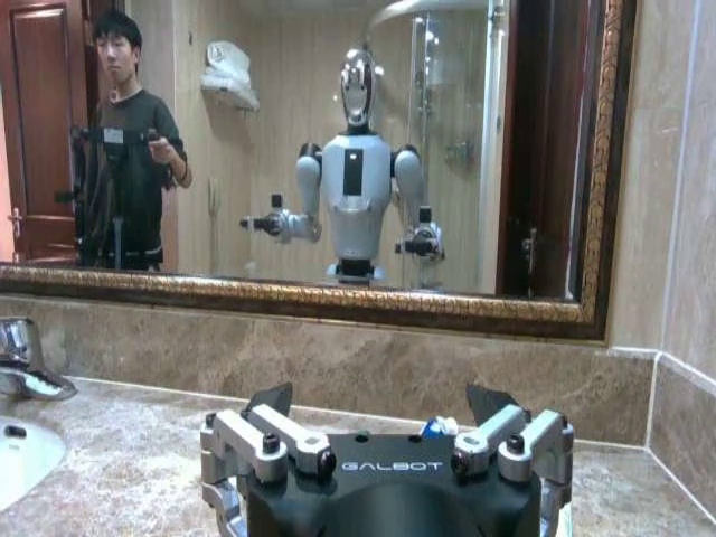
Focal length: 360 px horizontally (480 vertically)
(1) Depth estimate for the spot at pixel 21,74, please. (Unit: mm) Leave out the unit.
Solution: 2244
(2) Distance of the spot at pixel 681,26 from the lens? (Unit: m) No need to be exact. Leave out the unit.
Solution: 0.51
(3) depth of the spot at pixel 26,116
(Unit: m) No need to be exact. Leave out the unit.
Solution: 2.24
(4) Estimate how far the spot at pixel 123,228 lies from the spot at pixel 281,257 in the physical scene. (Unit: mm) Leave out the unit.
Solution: 1228
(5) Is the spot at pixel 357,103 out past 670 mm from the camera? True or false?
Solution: true
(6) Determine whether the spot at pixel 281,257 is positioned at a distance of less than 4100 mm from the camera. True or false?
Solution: true
